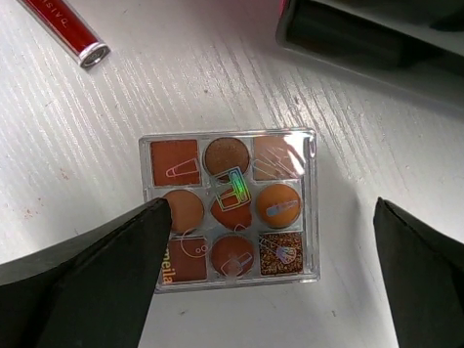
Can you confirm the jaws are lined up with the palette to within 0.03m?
Yes.

